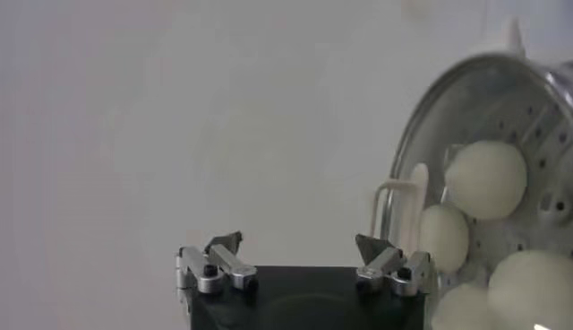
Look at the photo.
the steamed baozi seen at x=486, y=180 observed depth - 267mm.
pixel x=156, y=190 camera distance - 575mm.
est. distance pixel x=438, y=138 to the steamed baozi seen at x=486, y=180 - 82mm.
Distance (pixel x=98, y=273, pixel x=71, y=283) - 58mm.
pixel x=395, y=171 distance from viewpoint - 380mm.
pixel x=98, y=273 depth from viewpoint - 577mm.
